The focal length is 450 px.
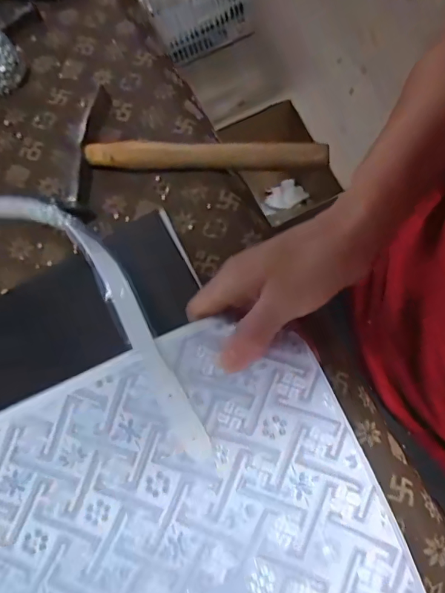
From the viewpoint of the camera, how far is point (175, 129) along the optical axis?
0.455m

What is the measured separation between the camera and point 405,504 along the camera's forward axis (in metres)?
0.313

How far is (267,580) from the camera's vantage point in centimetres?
27.5

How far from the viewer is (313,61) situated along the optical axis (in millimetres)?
1330

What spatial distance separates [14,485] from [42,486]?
0.019 metres

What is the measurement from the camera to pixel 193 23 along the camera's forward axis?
4.209ft

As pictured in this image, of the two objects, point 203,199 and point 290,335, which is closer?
point 290,335

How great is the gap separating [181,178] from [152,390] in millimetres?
208

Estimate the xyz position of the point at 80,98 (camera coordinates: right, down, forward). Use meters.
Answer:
(-0.133, -0.191, 0.476)

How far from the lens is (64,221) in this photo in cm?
38.6

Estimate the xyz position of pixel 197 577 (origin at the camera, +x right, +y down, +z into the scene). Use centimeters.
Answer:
(-1.4, 18.0, 28.9)

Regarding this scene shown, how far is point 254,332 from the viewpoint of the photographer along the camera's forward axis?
0.956 ft

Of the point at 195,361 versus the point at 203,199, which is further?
the point at 203,199

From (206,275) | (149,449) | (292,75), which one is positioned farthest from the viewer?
(292,75)

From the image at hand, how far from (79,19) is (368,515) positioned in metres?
0.532

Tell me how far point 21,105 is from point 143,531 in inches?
16.38

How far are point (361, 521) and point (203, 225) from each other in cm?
26.9

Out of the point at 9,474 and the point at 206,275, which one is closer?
the point at 9,474

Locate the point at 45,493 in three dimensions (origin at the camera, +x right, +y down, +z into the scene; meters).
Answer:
(-0.119, 0.137, 0.332)

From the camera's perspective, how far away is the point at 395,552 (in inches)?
10.59

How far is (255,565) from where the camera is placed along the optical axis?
0.929ft

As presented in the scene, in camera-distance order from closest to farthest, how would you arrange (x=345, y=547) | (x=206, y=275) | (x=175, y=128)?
(x=345, y=547) → (x=206, y=275) → (x=175, y=128)

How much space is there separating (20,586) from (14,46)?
467 mm
